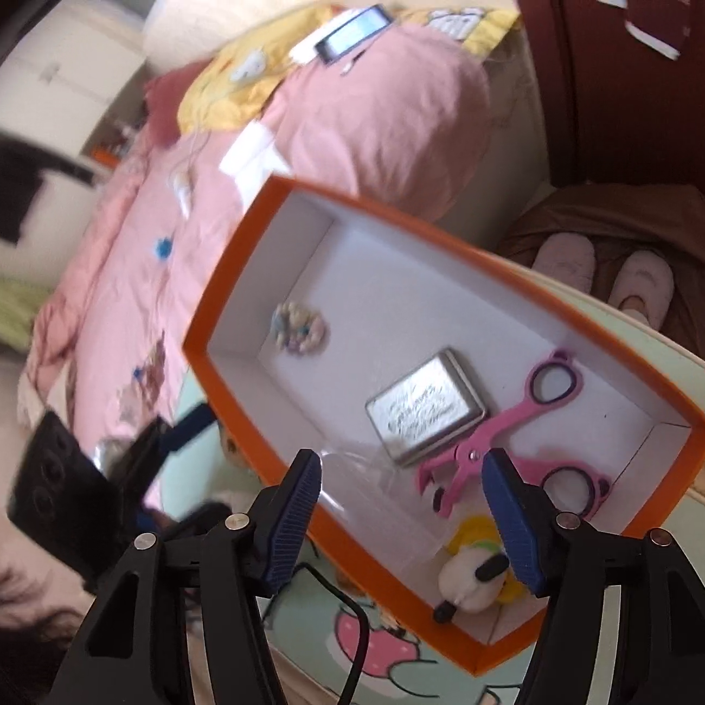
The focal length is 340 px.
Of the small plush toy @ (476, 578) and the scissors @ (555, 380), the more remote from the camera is the scissors.
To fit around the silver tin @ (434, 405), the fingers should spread 37 mm.
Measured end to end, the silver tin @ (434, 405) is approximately 52 mm.
